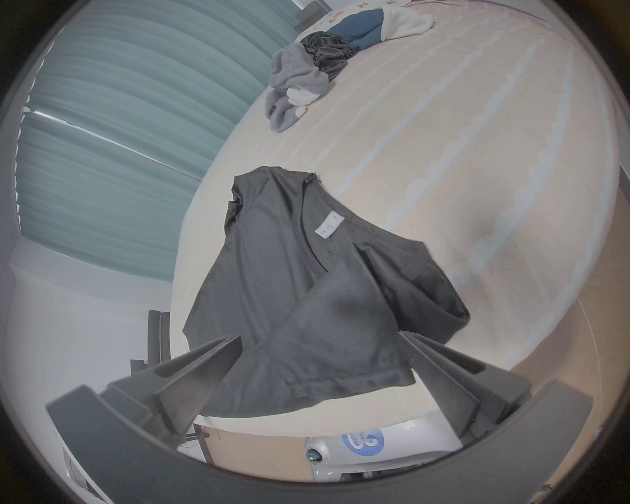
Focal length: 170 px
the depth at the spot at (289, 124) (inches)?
around 13.2 inches
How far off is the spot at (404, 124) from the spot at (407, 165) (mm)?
around 67 millimetres
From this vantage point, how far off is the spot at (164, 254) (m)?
around 1.759 metres
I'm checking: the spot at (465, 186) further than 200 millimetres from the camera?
no
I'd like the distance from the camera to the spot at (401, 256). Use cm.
around 12.5 centimetres
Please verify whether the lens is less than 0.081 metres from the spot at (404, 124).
no
